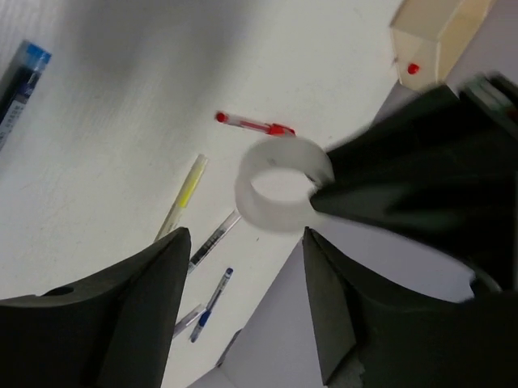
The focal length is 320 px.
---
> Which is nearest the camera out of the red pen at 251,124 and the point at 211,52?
the point at 211,52
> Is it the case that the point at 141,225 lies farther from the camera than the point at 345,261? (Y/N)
Y
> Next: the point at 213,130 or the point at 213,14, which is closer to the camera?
the point at 213,14
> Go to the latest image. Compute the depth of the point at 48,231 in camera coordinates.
212 millimetres
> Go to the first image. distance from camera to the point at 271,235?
561 millimetres
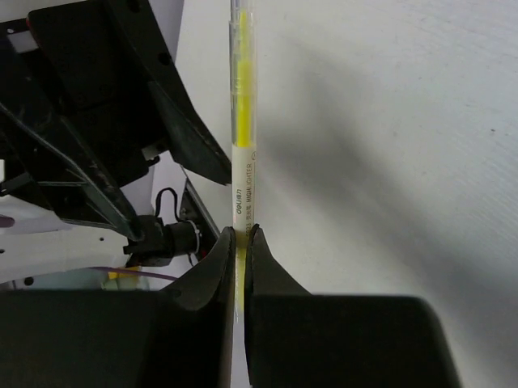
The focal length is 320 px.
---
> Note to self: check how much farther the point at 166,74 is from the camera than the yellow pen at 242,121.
53 millimetres
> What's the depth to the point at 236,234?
135 millimetres
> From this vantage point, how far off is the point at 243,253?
108 millimetres
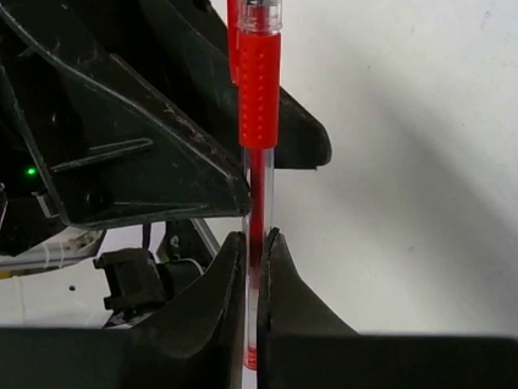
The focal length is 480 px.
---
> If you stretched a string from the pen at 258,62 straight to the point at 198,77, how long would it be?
65 millimetres
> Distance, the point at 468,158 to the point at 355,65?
147 millimetres
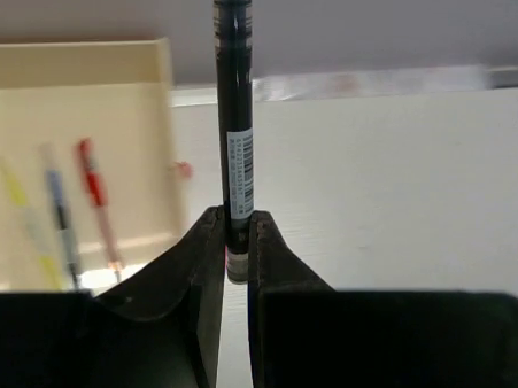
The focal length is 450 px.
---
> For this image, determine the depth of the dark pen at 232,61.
108 millimetres
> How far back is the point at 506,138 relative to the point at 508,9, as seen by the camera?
83 millimetres
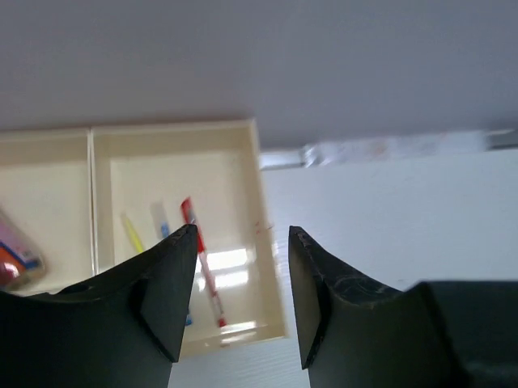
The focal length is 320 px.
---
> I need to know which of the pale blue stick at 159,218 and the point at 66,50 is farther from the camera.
the pale blue stick at 159,218
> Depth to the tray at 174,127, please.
332 millimetres
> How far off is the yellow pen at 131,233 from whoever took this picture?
355 millimetres
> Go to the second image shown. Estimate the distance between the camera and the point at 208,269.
94 millimetres
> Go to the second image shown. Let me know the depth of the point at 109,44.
178 millimetres
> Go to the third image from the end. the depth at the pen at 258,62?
115 millimetres
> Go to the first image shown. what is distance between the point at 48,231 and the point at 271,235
388 millimetres
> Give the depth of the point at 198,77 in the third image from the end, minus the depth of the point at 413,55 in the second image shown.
-67 millimetres
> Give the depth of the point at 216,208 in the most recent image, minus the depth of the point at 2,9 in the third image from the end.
236 millimetres
